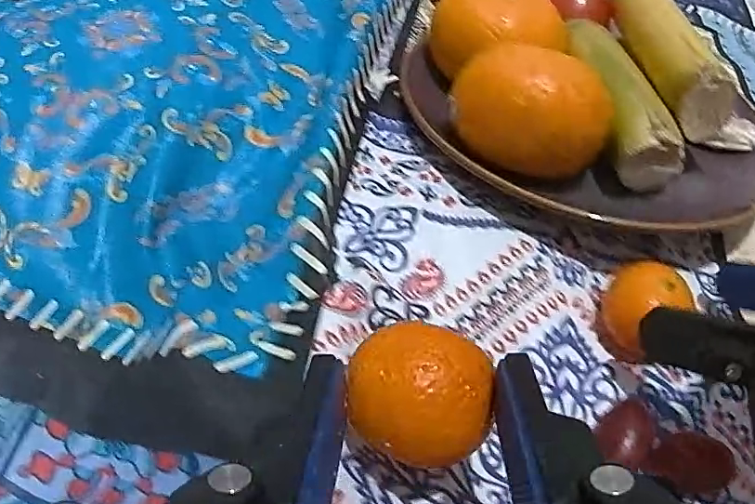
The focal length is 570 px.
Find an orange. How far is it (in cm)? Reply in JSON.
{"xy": [421, 399], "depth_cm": 11.8}
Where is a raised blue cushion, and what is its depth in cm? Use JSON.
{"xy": [117, 148], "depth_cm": 19.0}
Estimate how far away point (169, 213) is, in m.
0.19
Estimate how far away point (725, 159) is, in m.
0.26
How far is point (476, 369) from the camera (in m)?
0.12
